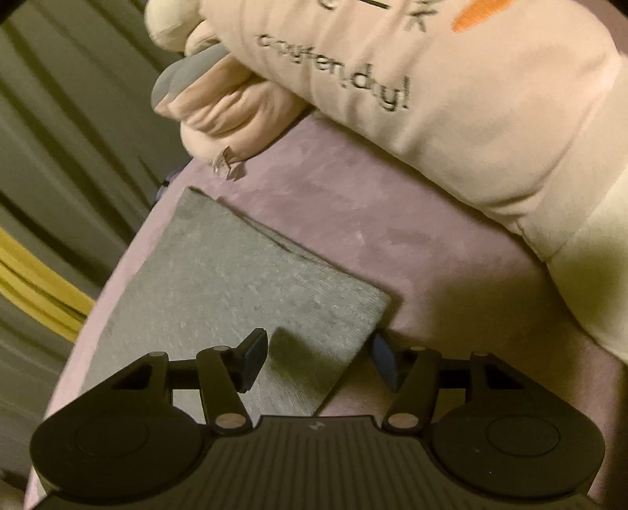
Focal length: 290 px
Q1. Say the depth of point [213, 237]. Answer in mm.
A1. 262 millimeters

Q2. How much farther than point [400, 57] is point [411, 316] from the camera in mm?
A2. 55 millimeters

Q3. If I'm looking through this camera, how far away is point [471, 154] in mm?
A3. 104 millimeters

Q4. Range to point [216, 177] in mm?
A4. 338 millimeters

Q5. In three-dimensional space, how far apart are point [213, 237] and point [340, 284] in mm?
A5. 150 millimeters

Q6. Looking at this photo, what's the depth of point [298, 53] in mm?
A6. 140 millimeters

